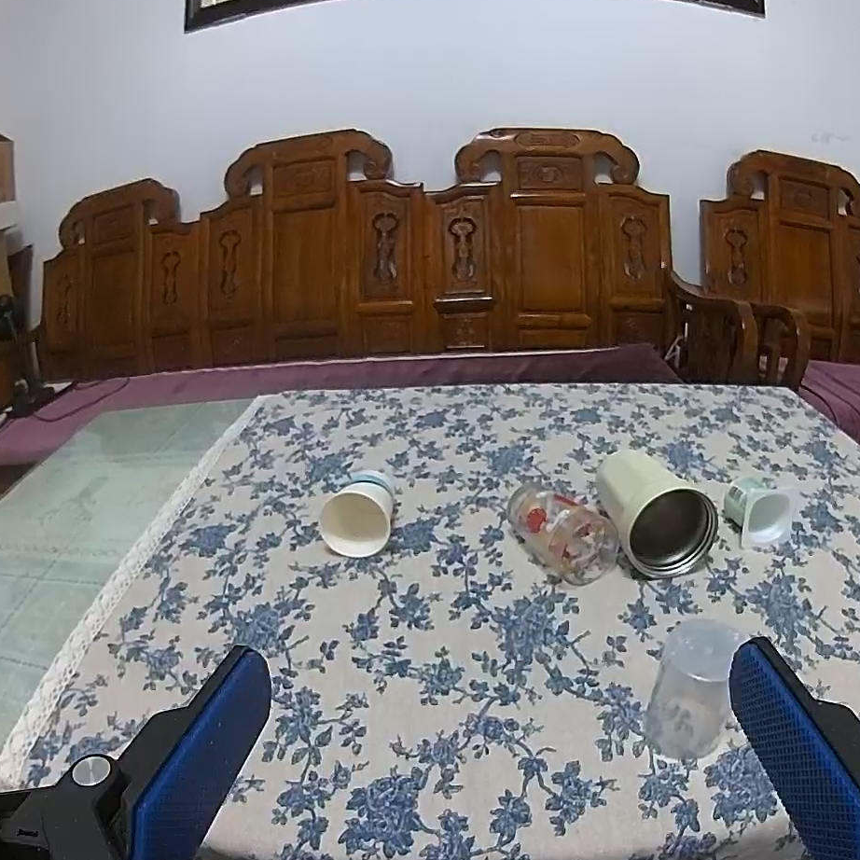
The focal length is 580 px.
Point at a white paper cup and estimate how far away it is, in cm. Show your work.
Location: (359, 515)
Edges: (321, 507), (392, 519)
Span in pixels = √((392 - 321)² + (519 - 507)²) = 72 px
Actual span ≈ 7.0 cm
Distance from the camera = focal length × actual span / span in pixels = 580 × 7.0 / 72 = 56.4 cm
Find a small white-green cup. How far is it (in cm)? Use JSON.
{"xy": [760, 512], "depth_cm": 54.1}
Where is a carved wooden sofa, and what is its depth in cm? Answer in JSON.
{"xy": [354, 272], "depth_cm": 151.0}
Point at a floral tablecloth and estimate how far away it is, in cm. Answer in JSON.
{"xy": [466, 692], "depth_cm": 39.6}
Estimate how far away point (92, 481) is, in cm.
69.6
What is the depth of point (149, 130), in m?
1.325
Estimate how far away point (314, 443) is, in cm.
76.5
